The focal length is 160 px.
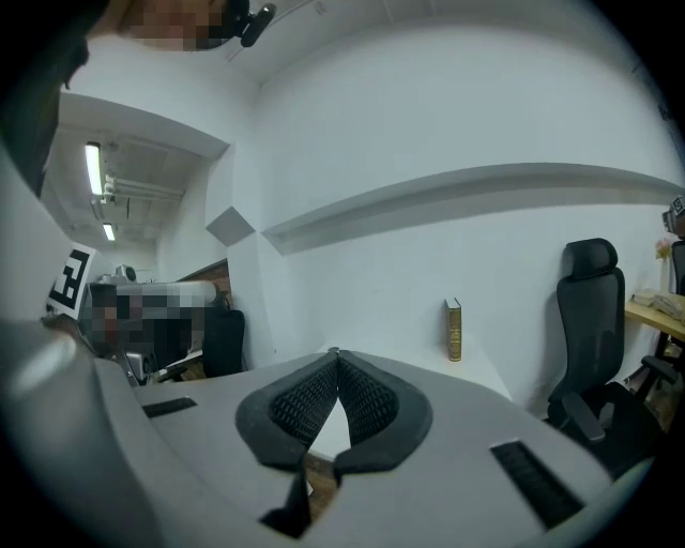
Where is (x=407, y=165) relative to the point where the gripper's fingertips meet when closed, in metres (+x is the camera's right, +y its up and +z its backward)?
(0.264, 0.475, -0.444)

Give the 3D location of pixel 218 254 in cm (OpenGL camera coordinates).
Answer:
(-106.9, 15.0, -119.6)

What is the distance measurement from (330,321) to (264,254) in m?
0.55

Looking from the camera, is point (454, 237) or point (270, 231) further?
point (270, 231)

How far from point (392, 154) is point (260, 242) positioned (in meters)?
0.82

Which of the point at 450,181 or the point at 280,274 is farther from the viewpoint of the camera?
the point at 280,274

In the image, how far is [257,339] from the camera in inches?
35.84

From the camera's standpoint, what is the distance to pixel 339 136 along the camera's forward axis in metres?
0.66

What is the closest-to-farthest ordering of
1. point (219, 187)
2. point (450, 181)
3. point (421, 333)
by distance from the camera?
1. point (450, 181)
2. point (421, 333)
3. point (219, 187)

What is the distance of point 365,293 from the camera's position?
80.9cm

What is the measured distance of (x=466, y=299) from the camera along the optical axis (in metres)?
0.62

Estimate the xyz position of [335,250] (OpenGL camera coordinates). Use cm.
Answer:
(-3.8, 11.0, -85.9)

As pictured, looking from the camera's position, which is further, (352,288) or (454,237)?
(352,288)

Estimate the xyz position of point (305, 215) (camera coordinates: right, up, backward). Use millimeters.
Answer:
(-187, 282, -781)

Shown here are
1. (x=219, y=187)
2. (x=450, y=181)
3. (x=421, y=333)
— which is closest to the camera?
(x=450, y=181)

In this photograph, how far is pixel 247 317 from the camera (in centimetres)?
93.6

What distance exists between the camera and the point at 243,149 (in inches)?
31.44

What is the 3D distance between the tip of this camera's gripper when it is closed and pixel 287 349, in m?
0.99

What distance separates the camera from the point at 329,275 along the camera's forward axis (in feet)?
2.89

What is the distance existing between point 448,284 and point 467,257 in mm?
144

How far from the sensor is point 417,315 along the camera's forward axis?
27.96 inches

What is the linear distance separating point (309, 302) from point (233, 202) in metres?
0.71

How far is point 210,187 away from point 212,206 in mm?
183

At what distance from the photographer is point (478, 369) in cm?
41.9

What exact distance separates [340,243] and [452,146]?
67.7 centimetres

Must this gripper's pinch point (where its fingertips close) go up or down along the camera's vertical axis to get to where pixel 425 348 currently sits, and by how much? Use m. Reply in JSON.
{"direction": "down", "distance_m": 0.312}

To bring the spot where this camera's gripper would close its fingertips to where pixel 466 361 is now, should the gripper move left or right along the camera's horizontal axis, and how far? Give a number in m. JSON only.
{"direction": "right", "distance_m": 0.487}
